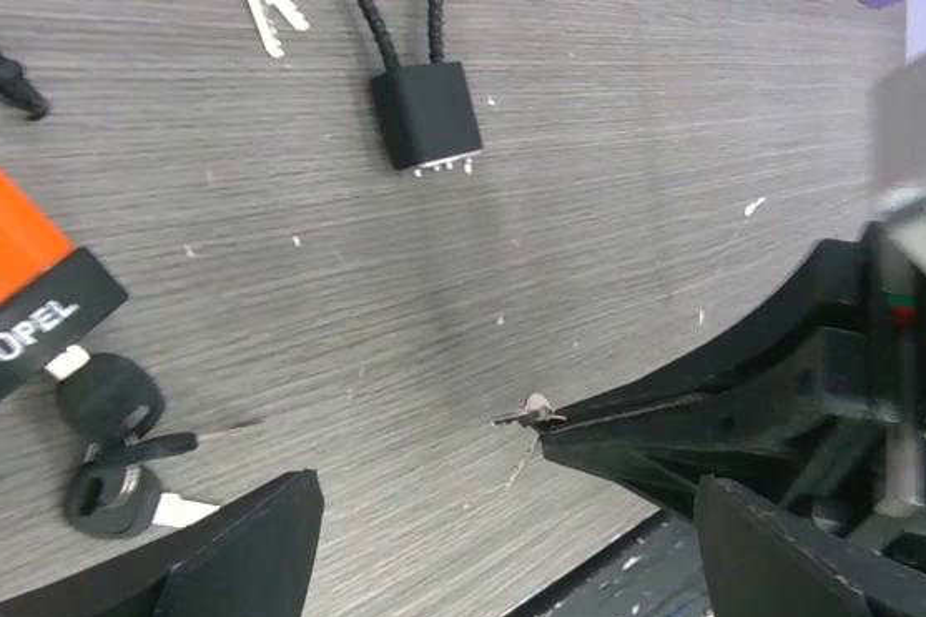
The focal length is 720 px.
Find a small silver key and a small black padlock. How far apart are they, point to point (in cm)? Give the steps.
Small silver key: at (529, 411), depth ≈ 25.7 cm
Small black padlock: at (426, 113), depth ≈ 24.1 cm
Offset in the image plane ≈ 10.6 cm
Depth offset = 25.7 - 24.1 = 1.6 cm
Total distance = sqrt(offset in the image plane^2 + depth offset^2) = sqrt(10.6^2 + 1.6^2) = 10.7 cm
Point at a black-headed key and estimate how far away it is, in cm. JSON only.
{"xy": [110, 404], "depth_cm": 18.2}
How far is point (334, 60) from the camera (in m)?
0.236
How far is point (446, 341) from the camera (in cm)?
28.2
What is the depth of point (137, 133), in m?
0.196
